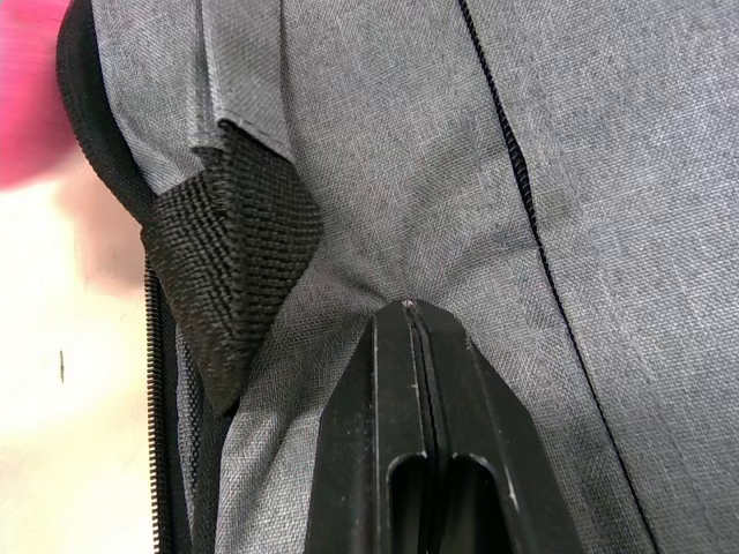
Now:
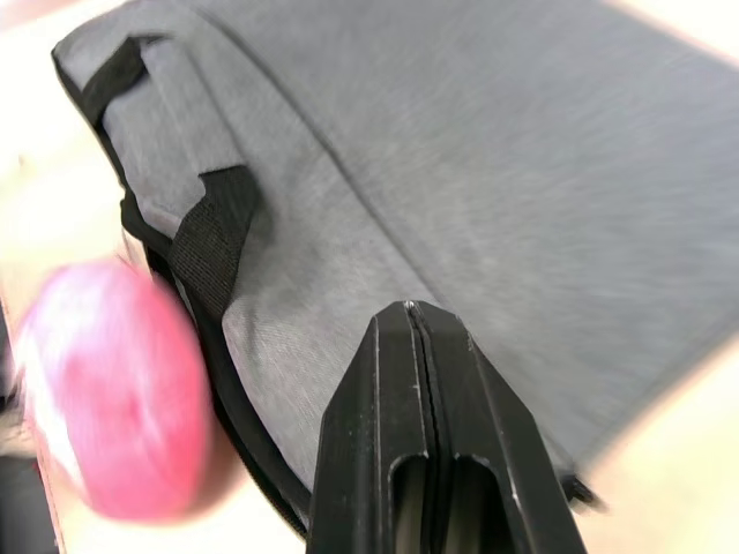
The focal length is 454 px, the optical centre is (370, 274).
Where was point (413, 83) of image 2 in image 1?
out of view
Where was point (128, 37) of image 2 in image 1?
out of view
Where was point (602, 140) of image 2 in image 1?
out of view
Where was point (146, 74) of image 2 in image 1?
out of view
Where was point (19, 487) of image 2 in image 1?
out of view
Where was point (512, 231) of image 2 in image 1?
out of view
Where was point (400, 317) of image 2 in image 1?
on the gripper
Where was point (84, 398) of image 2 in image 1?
out of view
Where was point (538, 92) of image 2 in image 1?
out of view
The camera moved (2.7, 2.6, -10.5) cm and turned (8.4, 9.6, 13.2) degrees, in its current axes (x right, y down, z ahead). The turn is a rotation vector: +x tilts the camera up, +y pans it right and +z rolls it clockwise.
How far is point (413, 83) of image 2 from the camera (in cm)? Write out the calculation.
Same point in image 1: out of view, so can't triangulate
Depth by eye ≈ 19.0 cm
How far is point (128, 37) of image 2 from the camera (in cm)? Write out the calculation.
Same point in image 1: out of view, so can't triangulate
Depth by eye ≈ 21.5 cm
